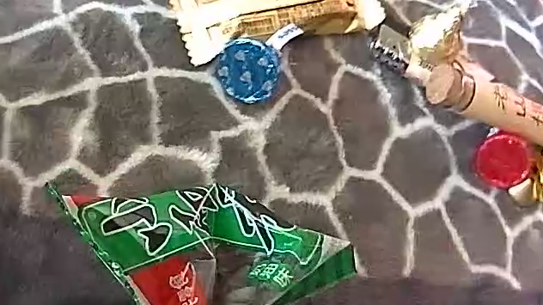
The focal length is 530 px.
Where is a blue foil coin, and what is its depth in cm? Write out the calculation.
Location: (248, 71)
Opposite edges: (213, 71), (281, 71)
Apparent size = 281 - 213 = 68 px
True size ~ 2.4 cm
Distance = focal length * true size / apparent size = 530 * 2.4 / 68 = 18.7 cm
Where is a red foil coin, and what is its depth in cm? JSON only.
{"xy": [503, 161], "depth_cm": 18.0}
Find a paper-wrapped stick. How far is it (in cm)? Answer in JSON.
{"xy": [515, 106], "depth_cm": 17.2}
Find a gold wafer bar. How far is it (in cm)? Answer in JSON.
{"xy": [265, 3], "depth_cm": 18.5}
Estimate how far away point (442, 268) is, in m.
0.17
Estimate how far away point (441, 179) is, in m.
0.18
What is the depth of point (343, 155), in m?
0.18
